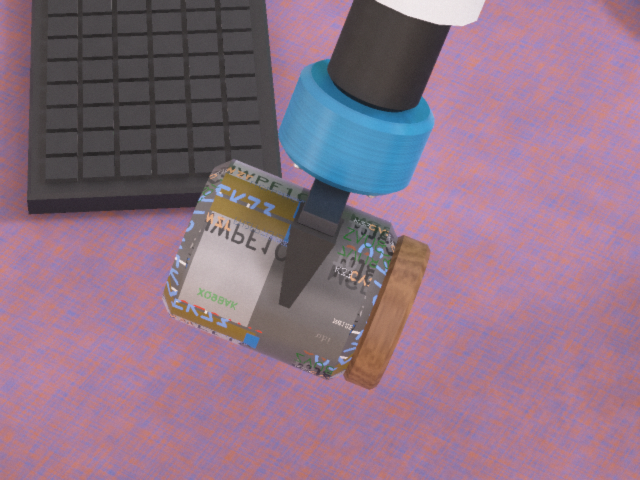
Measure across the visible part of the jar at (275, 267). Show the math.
True size ~ 9.8 cm
Edge pixels: (186, 232), (406, 320)
Size in the image = sqrt((406 - 186)**2 + (320 - 232)**2) = 237 px
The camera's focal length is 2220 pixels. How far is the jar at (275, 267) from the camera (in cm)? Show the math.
Distance = focal length * true size / size in the image = 2220 * 9.8 / 237 = 91.8 cm
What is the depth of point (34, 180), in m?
1.130
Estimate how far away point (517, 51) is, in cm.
122.9
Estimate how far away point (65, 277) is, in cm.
110.1
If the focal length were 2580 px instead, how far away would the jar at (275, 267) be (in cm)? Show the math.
Distance = focal length * true size / size in the image = 2580 * 9.8 / 237 = 106.7 cm
